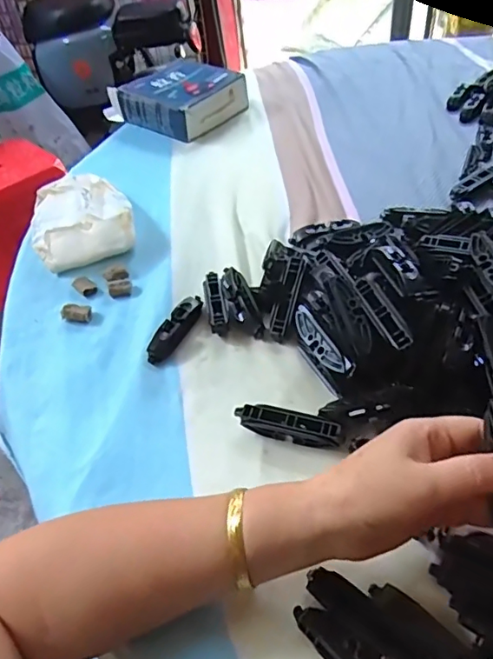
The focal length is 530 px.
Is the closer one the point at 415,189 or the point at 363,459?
the point at 363,459

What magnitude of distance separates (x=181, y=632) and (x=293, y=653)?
0.219ft

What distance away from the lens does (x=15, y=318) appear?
1.762 feet

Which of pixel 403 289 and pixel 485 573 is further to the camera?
pixel 403 289

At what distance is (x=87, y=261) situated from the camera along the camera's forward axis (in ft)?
1.87

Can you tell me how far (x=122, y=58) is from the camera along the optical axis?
2.25 metres

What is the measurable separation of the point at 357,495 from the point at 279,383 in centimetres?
17.4

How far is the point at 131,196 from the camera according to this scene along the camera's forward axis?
0.67 meters

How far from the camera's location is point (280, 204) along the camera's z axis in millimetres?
624

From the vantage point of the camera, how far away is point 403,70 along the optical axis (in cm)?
88.3

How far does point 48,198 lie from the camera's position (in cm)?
63.5

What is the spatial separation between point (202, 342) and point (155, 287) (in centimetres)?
9.2

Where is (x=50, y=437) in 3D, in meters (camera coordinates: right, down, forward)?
(-0.156, 0.086, 0.420)

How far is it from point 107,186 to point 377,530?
1.748 feet

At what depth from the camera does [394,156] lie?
2.265 feet

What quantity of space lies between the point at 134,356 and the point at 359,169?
39.0 cm

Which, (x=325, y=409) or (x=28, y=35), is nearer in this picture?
(x=325, y=409)

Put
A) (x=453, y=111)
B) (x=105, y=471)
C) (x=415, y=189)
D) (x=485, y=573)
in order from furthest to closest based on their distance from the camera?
(x=453, y=111) → (x=415, y=189) → (x=105, y=471) → (x=485, y=573)

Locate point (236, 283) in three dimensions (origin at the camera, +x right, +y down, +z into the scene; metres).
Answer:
(-0.009, -0.043, 0.497)

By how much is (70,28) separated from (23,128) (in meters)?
0.47

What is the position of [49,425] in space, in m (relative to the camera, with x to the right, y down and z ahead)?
(-0.161, 0.078, 0.430)

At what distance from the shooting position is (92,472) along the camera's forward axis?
394mm

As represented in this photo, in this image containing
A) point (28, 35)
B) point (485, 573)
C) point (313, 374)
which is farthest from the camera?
point (28, 35)
